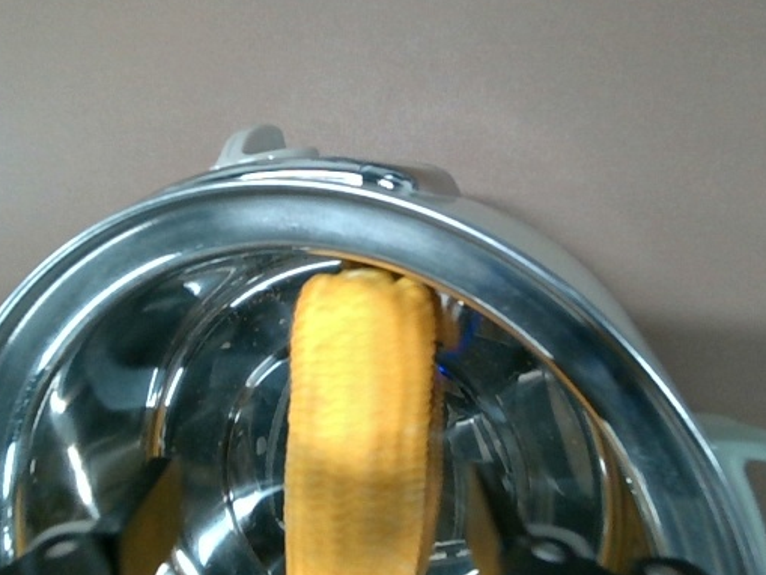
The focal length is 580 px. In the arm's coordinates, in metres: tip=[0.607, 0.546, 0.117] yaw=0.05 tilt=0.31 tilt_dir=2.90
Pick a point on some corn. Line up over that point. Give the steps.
Corn: at (364, 449)
Where the gripper would land: (332, 477)
Error right in the image ≈ 0.009 m
Error up in the image ≈ 0.009 m
Image right, in the arm's axes = (cos(yaw), sin(yaw)) = (cos(0.05), sin(0.05)) = (0.999, 0.050)
Image up, in the arm's axes = (-sin(yaw), cos(yaw)) = (-0.050, 0.999)
Move = error right × image right + error up × image up = 0.009 × (0.999, 0.050) + 0.009 × (-0.050, 0.999) = (0.009, 0.009) m
New position = tip + move = (0.607, 0.546) + (0.009, 0.009) = (0.616, 0.555) m
Distance to move = √(0.009² + 0.009²) = 0.013 m
Lined up before the move (within 0.02 m)? 0.013 < 0.02, so yes
